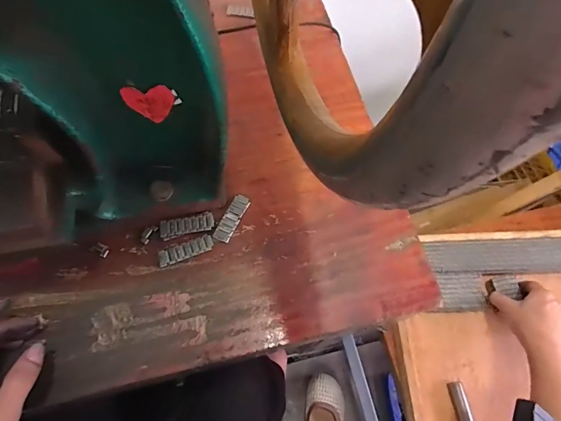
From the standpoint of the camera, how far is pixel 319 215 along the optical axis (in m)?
0.385

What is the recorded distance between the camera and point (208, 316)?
1.113ft

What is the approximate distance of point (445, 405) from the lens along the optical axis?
19.56 inches

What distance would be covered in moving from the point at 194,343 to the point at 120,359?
0.066m

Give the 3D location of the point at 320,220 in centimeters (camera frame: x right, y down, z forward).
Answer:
(4.2, 1.1, 38.3)

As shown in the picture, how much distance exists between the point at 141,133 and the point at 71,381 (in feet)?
0.745

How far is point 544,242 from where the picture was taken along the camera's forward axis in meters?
0.570

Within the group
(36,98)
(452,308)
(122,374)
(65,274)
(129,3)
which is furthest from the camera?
(452,308)

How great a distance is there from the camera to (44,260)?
35.2 cm

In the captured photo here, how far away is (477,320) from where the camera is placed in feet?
1.774

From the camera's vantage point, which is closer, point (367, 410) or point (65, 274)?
point (65, 274)

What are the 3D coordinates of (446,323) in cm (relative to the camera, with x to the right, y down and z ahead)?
(24.7, 16.9, 54.0)

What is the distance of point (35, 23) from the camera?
21.5 cm

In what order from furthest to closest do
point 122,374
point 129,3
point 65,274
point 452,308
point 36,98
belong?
point 452,308 > point 65,274 > point 122,374 > point 129,3 > point 36,98

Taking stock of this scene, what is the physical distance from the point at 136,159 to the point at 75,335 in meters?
0.170

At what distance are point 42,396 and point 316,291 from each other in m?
0.255

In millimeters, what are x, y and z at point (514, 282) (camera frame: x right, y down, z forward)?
(354, 109, 549)

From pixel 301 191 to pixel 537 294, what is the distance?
1.150 feet

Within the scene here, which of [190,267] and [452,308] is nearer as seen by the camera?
[190,267]

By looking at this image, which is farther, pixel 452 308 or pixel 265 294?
pixel 452 308

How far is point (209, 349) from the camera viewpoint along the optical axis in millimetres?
327

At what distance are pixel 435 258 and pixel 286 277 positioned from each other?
0.306 metres

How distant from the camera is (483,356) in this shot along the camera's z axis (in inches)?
20.61
